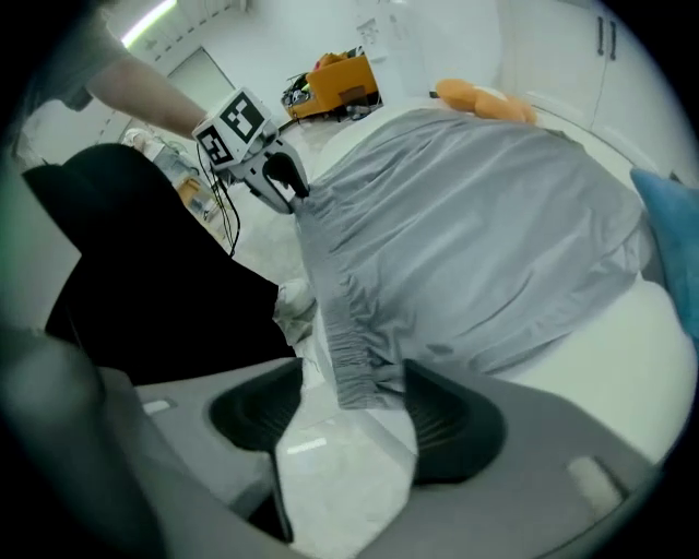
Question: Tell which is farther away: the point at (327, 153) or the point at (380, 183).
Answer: The point at (327, 153)

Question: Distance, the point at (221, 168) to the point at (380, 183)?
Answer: About 22.9 centimetres

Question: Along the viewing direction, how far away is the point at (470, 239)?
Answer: About 12.8 centimetres

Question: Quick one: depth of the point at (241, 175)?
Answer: About 18.7 centimetres

